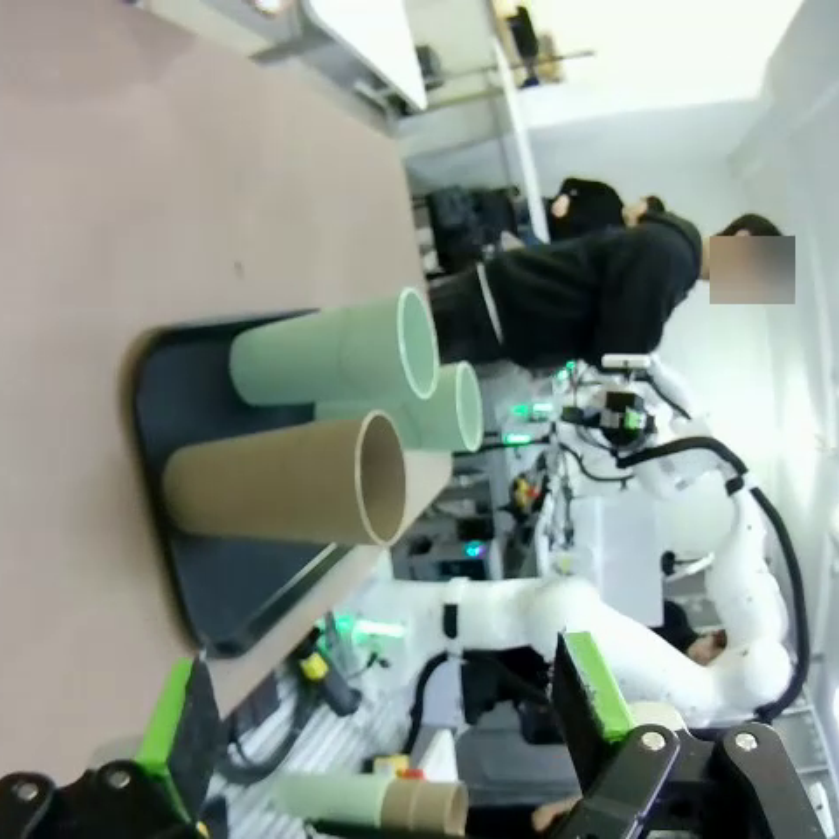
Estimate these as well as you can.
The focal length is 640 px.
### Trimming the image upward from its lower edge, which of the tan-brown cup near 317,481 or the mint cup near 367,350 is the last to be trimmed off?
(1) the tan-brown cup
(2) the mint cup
2

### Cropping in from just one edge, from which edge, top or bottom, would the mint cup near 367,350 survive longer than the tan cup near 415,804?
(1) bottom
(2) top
1

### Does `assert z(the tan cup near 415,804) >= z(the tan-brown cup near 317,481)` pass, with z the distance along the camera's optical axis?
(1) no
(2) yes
2

